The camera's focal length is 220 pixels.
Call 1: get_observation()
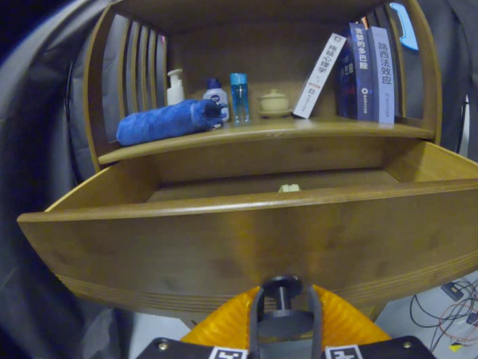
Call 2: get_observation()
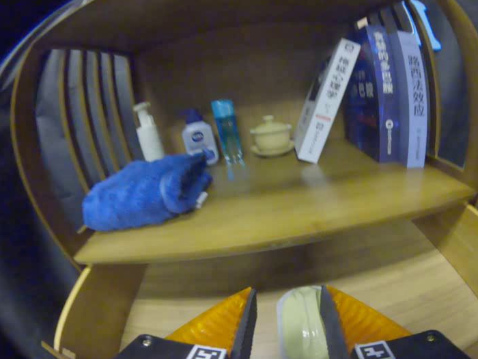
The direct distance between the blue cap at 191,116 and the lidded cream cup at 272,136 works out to 7 inches.
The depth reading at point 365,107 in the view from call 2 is 12 inches.
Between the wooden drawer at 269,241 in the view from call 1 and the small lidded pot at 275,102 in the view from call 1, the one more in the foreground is the wooden drawer.
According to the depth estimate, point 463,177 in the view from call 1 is 7 inches from the camera.
